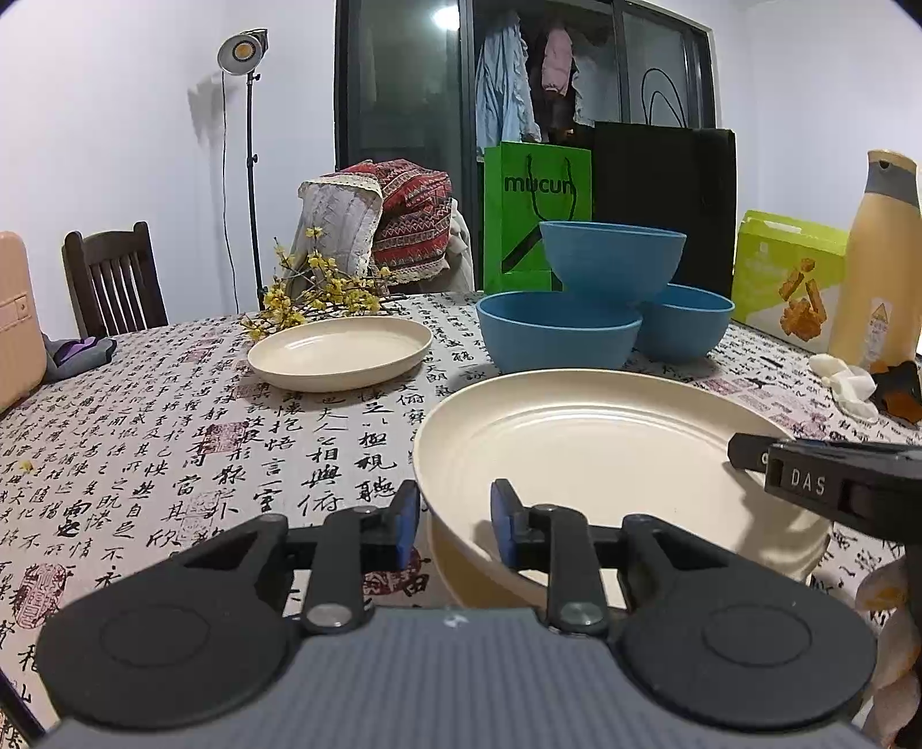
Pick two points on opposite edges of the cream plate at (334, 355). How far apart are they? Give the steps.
Real size: about 20.0 cm
Opposite edges: (249, 363), (430, 344)
Apparent size = sqrt((430 - 249)^2 + (363 - 344)^2) = 182 px
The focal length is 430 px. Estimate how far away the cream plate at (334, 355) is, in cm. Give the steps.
Distance from the camera = focal length * real size / apparent size = 430 * 20.0 / 182 = 47.3 cm
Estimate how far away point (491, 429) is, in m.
0.233
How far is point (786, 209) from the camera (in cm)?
212.6
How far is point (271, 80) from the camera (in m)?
1.473
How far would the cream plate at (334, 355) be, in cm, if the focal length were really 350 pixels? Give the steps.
Distance from the camera = focal length * real size / apparent size = 350 * 20.0 / 182 = 38.5 cm
